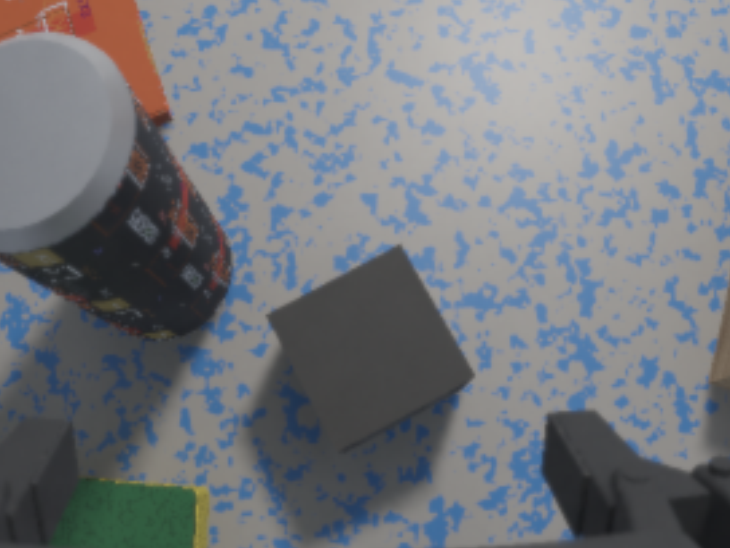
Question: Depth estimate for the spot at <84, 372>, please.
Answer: 29 cm

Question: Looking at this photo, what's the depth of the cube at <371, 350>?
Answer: 25 cm

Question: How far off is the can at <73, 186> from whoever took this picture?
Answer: 17 cm

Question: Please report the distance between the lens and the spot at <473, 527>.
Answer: 28 cm

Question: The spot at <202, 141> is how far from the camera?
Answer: 31 cm

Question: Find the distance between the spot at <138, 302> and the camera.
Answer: 23 cm

